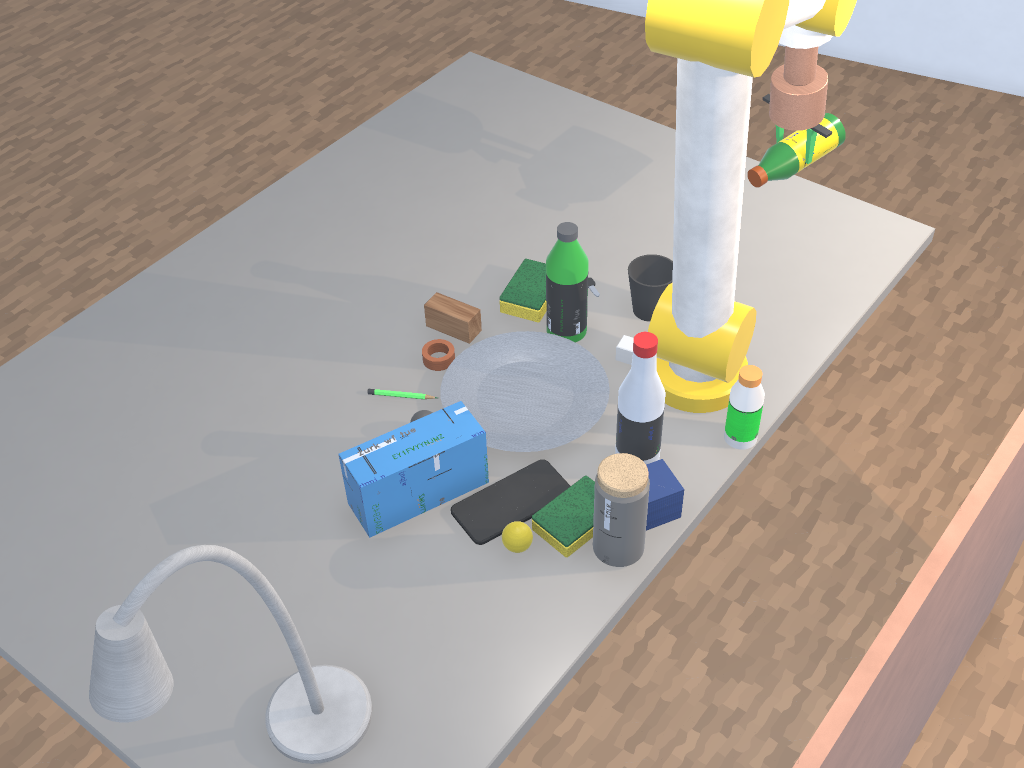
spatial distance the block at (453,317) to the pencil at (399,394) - 0.5 ft
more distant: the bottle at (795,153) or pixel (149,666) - the bottle at (795,153)
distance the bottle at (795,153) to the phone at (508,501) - 2.2 ft
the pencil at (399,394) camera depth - 5.7 ft
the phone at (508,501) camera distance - 5.2 ft
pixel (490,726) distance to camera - 4.5 ft
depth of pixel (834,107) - 12.3 ft
